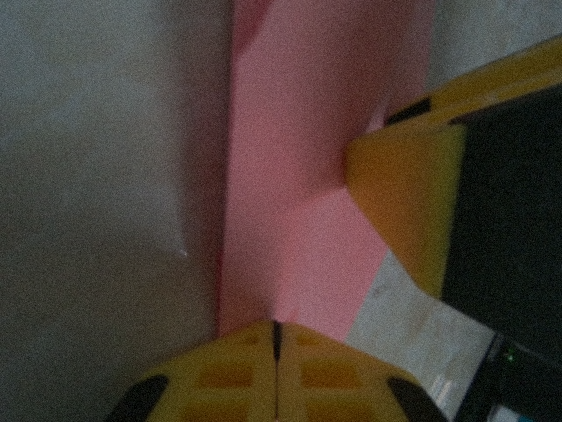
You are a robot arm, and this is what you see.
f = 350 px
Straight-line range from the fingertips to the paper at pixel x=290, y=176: 4.4 cm.
